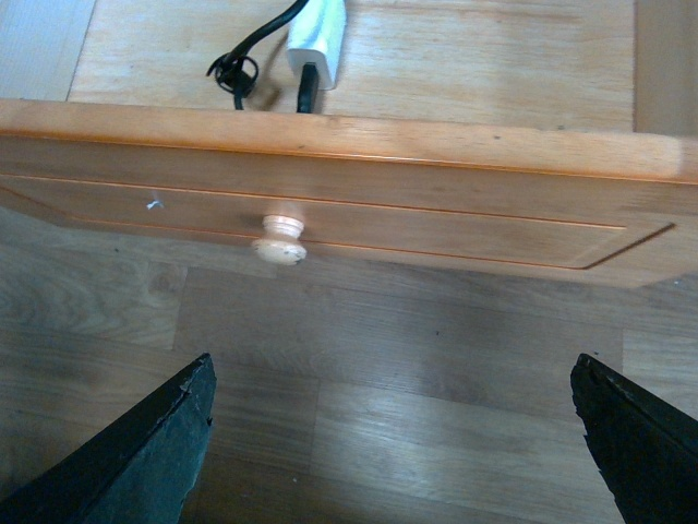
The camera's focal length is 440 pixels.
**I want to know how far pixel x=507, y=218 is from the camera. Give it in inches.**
6.2 in

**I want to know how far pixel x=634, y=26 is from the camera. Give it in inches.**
9.2 in

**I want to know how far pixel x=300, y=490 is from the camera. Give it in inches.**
19.2 in

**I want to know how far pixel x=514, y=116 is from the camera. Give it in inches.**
9.2 in

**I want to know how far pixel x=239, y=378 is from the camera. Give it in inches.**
20.3 in

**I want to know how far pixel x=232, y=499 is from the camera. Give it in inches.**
19.5 in

